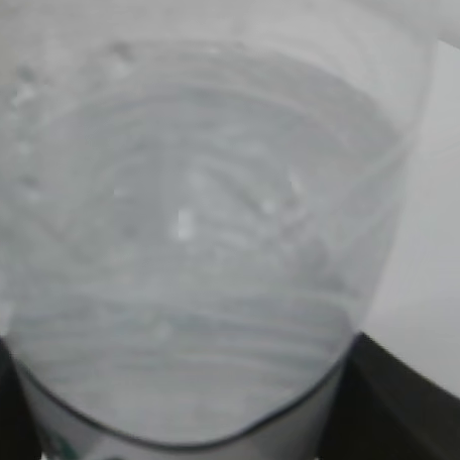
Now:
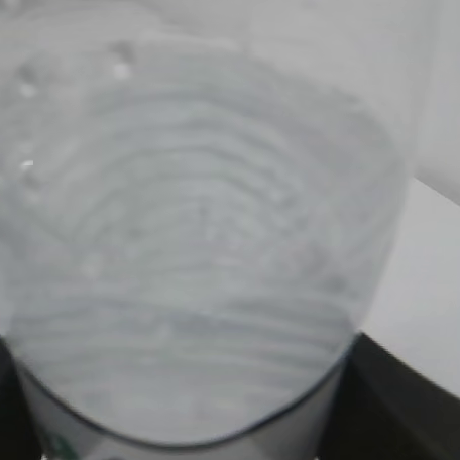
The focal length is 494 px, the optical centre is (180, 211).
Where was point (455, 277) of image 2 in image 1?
out of view
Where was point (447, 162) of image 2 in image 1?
out of view
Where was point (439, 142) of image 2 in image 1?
out of view
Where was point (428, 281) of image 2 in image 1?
out of view
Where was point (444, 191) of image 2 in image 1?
out of view
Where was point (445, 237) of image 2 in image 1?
out of view
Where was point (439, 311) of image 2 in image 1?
out of view
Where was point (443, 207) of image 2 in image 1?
out of view
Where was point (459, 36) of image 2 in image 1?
out of view
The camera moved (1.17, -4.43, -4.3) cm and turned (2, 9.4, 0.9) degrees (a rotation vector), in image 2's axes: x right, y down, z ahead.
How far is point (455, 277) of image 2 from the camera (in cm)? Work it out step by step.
Match in image 1: out of view, so can't triangulate
Estimated depth ≈ 35.8 cm
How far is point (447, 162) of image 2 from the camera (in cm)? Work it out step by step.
Match in image 1: out of view, so can't triangulate
Estimated depth ≈ 43.3 cm
